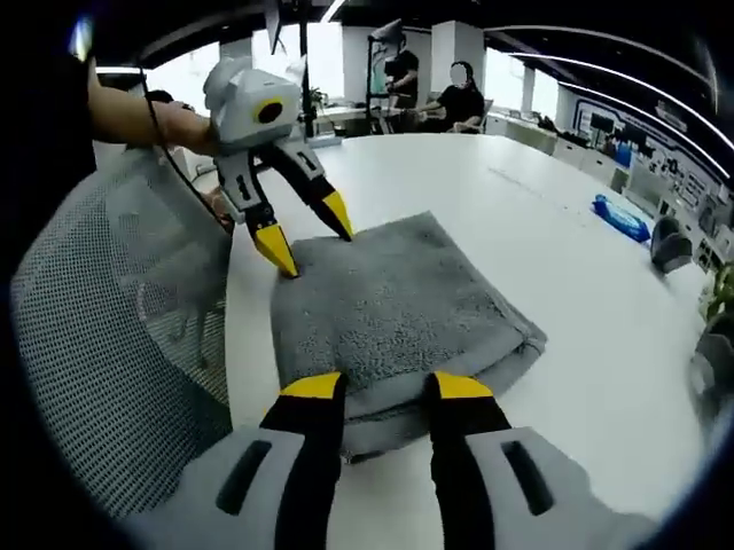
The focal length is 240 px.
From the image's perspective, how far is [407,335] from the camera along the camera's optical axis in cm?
14.5

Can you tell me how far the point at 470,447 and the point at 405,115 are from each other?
8.824 feet

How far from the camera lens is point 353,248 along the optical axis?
223 mm

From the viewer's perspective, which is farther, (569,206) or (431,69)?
(431,69)

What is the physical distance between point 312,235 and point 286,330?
0.534ft

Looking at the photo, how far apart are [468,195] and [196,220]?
16.63 inches

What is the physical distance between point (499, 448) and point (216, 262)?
31.8 cm

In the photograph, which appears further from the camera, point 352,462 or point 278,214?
point 278,214

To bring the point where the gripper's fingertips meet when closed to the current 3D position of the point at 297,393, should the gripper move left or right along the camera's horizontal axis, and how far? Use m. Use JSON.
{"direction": "left", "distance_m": 0.044}

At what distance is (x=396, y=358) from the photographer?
132 mm

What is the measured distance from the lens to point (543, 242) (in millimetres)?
286

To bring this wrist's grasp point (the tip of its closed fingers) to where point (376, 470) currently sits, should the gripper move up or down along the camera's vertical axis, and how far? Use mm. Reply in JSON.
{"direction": "down", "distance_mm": 67}

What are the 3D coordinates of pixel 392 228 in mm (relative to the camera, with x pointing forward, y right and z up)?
(243, 13, 39)

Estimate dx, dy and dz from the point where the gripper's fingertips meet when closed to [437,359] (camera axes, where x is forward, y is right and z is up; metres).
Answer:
(0.002, 0.022, 0.002)

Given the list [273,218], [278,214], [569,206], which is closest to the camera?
[273,218]

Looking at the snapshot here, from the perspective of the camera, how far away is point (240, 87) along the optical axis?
12.1cm

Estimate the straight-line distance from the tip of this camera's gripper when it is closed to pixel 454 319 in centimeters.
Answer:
5.2

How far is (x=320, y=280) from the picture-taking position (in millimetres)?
192

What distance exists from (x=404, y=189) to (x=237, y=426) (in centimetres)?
40.1

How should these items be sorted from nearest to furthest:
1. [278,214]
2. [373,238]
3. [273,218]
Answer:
1. [273,218]
2. [373,238]
3. [278,214]

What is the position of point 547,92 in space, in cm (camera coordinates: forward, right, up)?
(382.9, 431.0, 451.5)

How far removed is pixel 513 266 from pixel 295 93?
280mm

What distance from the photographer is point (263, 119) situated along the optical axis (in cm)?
15.2

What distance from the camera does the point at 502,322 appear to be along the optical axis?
15.2cm

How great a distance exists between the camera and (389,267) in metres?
0.199

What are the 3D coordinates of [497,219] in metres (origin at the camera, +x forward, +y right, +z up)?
(0.329, 0.175, 0.072)

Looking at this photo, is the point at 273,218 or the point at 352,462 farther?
the point at 273,218
